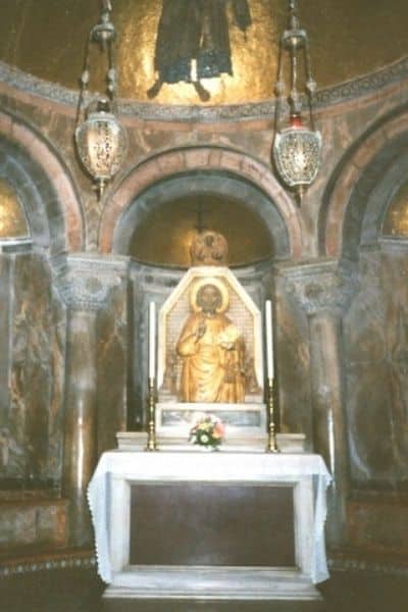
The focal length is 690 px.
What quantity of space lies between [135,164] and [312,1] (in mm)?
2903

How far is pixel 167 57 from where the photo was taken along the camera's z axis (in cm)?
845

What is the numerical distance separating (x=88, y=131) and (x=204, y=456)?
291cm

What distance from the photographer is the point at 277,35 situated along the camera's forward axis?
837 cm

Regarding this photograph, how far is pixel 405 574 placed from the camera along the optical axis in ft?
22.0

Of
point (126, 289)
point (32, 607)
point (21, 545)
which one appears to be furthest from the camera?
point (126, 289)

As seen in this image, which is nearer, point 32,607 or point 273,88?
point 32,607

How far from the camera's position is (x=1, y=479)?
7801 millimetres

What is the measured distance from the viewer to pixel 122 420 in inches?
319

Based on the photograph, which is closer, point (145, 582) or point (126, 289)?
point (145, 582)

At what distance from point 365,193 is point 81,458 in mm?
4557

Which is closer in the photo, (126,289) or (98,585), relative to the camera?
(98,585)

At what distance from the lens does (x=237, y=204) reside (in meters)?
9.12

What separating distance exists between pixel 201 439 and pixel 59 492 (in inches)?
96.8

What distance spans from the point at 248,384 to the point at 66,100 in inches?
157

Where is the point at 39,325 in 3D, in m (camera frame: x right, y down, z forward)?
(-1.99, 0.24, 8.30)

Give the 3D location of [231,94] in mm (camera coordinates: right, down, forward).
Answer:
(336, -2630, 8562)

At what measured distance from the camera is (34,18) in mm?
8016

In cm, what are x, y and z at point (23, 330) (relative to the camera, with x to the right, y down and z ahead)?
(-215, 30, 823)

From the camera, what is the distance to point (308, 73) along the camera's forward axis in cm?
783

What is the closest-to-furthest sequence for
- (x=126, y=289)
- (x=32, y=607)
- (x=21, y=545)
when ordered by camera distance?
(x=32, y=607), (x=21, y=545), (x=126, y=289)

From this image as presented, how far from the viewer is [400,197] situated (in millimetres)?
8547

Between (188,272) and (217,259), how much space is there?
1.72 ft
